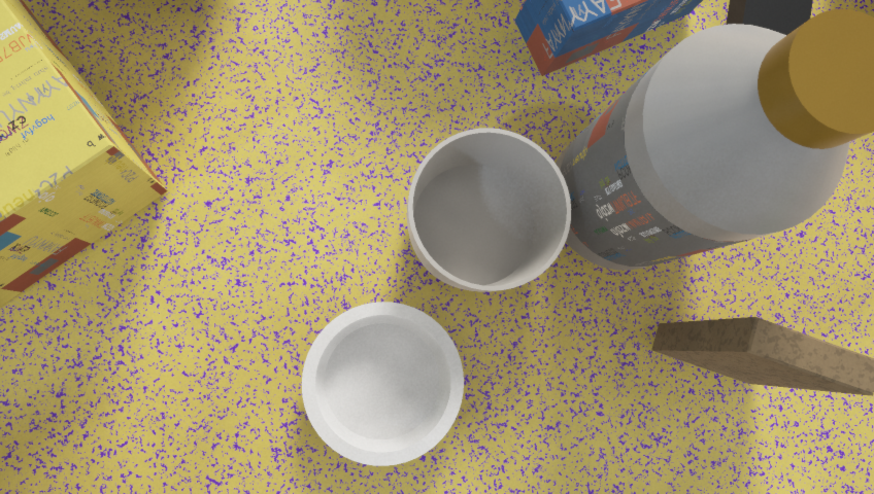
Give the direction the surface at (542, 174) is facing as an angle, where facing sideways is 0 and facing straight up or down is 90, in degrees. 4 degrees
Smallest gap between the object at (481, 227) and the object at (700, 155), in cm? 0.5 centimetres
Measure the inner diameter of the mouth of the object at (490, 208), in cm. 5.6 centimetres
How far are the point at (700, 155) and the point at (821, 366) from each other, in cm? 8.8 centimetres
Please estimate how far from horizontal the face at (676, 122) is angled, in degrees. 58 degrees
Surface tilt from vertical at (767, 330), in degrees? 90 degrees
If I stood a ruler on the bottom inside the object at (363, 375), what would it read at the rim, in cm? 1.4 centimetres
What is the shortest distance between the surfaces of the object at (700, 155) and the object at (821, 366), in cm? 2.4 centimetres
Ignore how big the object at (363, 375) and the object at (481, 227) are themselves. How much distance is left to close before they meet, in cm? 1.4 centimetres
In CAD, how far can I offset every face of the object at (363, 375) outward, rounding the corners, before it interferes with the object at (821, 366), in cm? 8.2 centimetres
